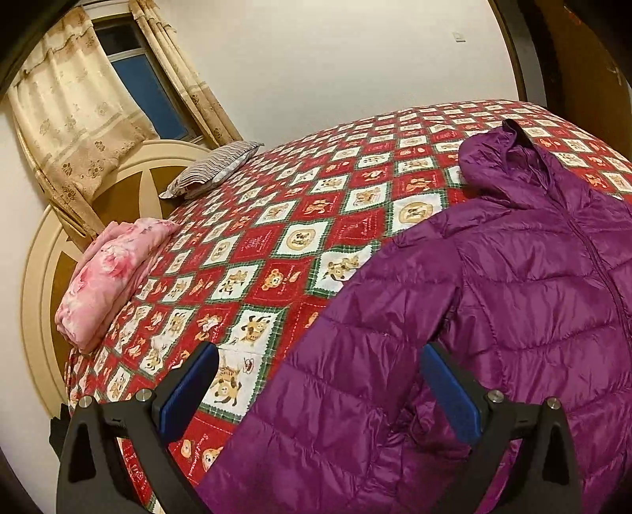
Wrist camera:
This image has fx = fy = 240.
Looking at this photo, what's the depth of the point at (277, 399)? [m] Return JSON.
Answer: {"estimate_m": 0.188}
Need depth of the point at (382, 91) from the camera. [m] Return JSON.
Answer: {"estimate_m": 1.448}
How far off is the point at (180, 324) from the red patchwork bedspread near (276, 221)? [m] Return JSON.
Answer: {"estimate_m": 0.262}
